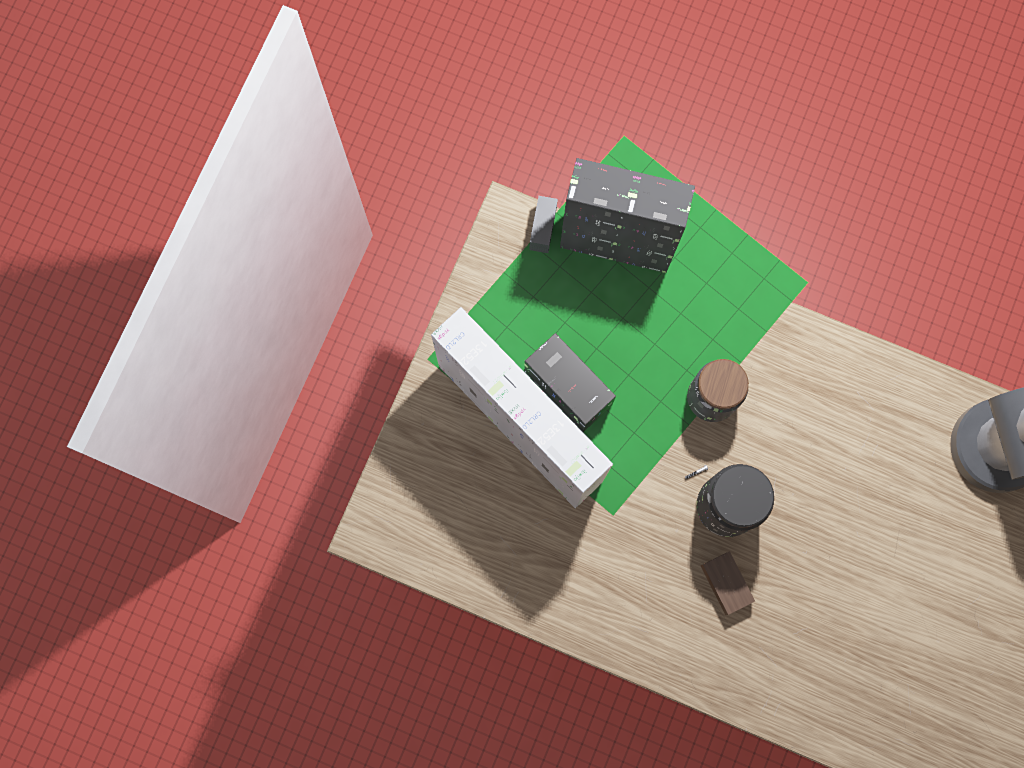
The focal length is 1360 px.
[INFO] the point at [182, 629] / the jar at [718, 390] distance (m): 1.22
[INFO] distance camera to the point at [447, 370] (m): 1.93
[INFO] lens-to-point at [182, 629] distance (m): 2.55
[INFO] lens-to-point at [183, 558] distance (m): 2.57
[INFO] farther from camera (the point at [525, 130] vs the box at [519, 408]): point at [525, 130]
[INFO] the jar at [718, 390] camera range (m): 1.86
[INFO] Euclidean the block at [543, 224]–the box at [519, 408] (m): 0.34
